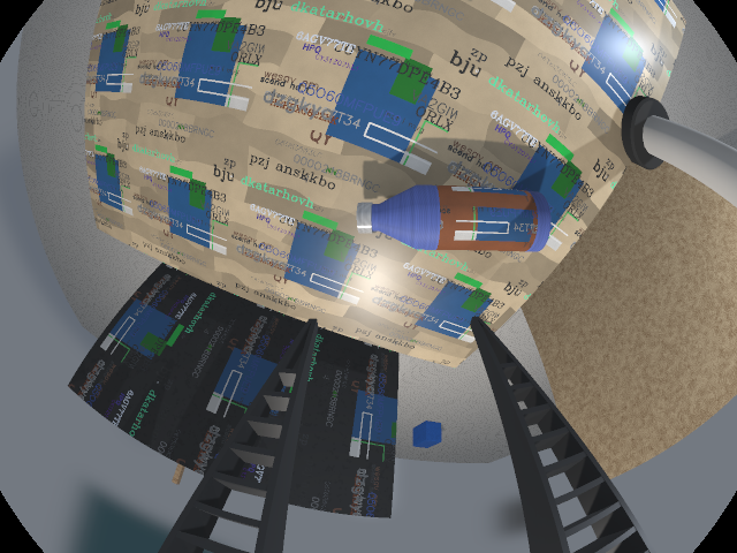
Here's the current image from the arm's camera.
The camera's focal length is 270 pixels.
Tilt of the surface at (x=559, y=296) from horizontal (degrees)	90
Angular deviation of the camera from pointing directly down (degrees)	38
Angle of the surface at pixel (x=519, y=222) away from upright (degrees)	69
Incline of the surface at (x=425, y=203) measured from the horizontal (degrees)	49
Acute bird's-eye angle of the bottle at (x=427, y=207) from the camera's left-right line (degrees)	4
